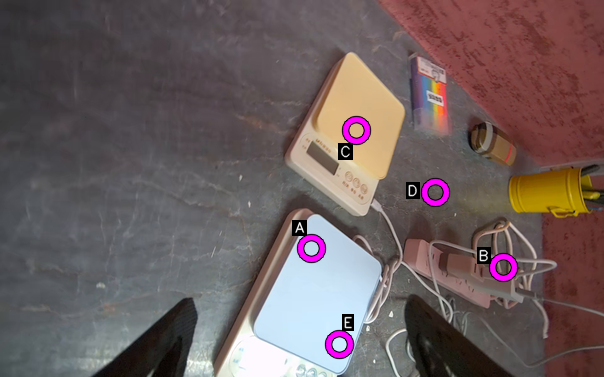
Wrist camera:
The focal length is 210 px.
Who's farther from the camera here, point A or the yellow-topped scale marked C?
The yellow-topped scale marked C

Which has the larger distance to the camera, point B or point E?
Point B

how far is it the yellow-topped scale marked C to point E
9.3in

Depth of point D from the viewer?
15.9in

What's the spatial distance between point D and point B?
11.6in

